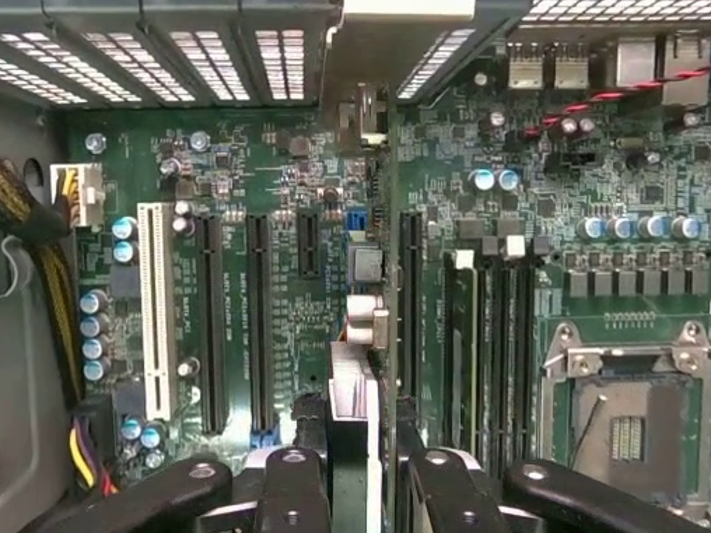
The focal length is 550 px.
> Give me the depth of the surface at (280, 86). I need it in centimetres. No need to be exact.
18 centimetres.
> So how much further back is the surface at (157, 207) than the surface at (476, 10), then, in centimetres? No need to be exact.
9 centimetres.
> Please compare the surface at (531, 386) and the surface at (70, 60) and say which is nearer to the camera.
The surface at (70, 60).
> Is the surface at (158, 360) in front of the surface at (699, 486), as seen from the camera? Yes or no?
Yes.
> Straight-line distance, the surface at (158, 360) to the surface at (699, 486), in centimetres? No need to be exact.
24 centimetres.
> I'd like to know the distance between the surface at (157, 207) and the surface at (280, 86). I need it in centimetres. No need to be exact.
7 centimetres.
